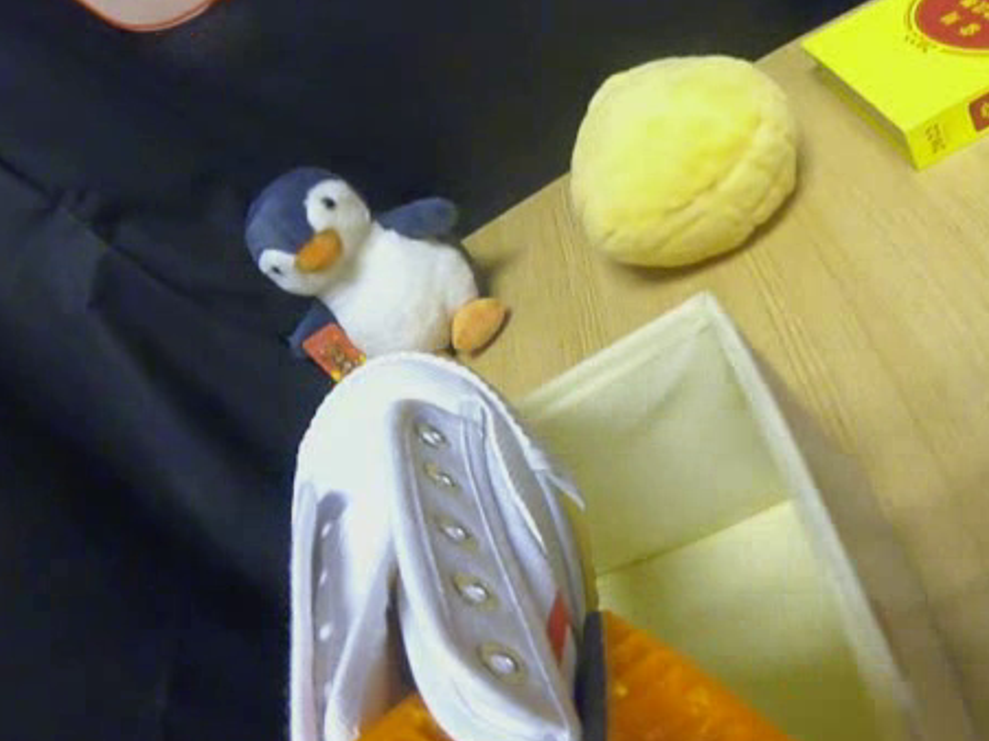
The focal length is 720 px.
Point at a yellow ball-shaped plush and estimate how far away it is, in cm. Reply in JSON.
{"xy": [683, 156], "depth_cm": 41.9}
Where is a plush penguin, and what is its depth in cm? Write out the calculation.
Location: (371, 266)
Edges: (255, 263), (465, 263)
Span in pixels = 465 - 255 = 210 px
Actual span ≈ 16.6 cm
Depth = focal length · actual span / span in pixels = 720 · 16.6 / 210 = 56.9 cm
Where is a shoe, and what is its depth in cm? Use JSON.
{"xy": [428, 522], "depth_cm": 13.0}
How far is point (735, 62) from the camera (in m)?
0.449
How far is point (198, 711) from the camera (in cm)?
66.0
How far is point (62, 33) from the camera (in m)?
0.618
